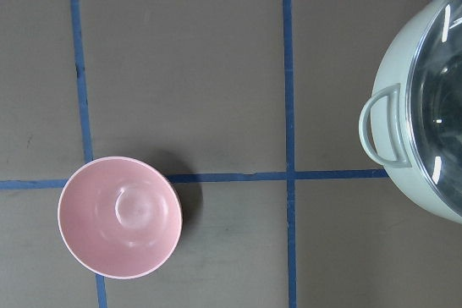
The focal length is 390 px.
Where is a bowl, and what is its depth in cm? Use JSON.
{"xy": [119, 207], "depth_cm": 46.9}
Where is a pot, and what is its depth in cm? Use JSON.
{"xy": [453, 106], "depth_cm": 40.9}
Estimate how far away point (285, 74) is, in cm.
45.1
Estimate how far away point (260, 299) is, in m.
0.49
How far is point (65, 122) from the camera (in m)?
0.46
